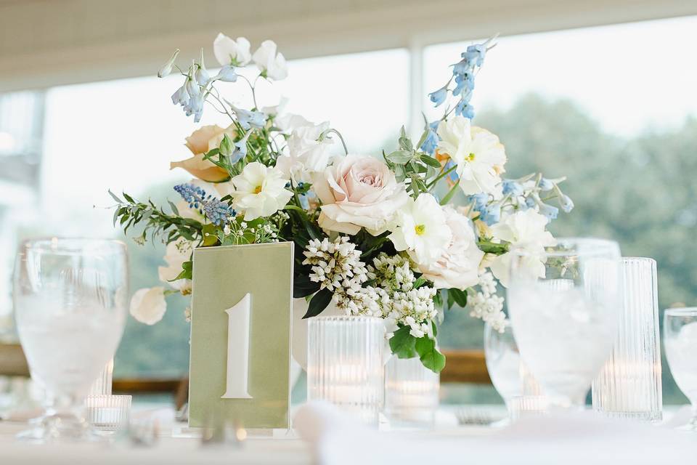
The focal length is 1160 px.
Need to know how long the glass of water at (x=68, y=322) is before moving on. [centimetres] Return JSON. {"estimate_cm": 15.3}
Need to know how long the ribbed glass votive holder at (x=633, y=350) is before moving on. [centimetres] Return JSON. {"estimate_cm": 15.2}
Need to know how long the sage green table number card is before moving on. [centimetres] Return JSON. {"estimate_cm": 15.7}
